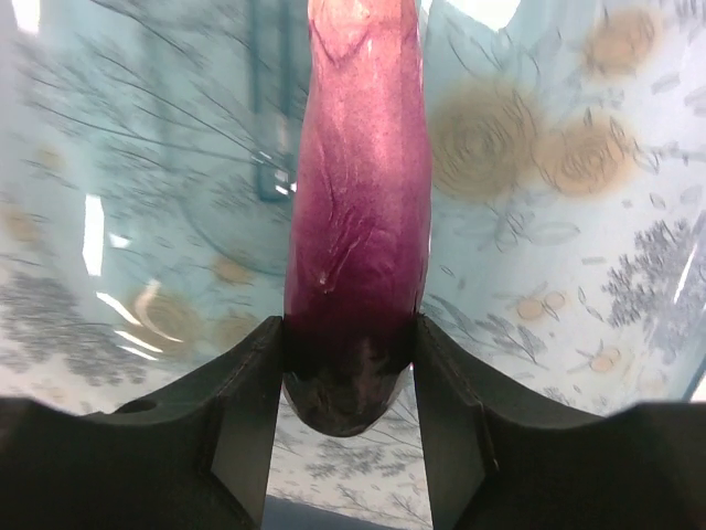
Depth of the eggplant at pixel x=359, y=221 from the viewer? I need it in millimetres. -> 111 millimetres
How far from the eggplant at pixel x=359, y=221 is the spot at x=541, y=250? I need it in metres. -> 0.105 metres
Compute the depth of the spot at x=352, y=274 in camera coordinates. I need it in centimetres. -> 11.7 centimetres
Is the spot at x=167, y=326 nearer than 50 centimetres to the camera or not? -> yes
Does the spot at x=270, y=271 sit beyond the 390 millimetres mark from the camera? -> no
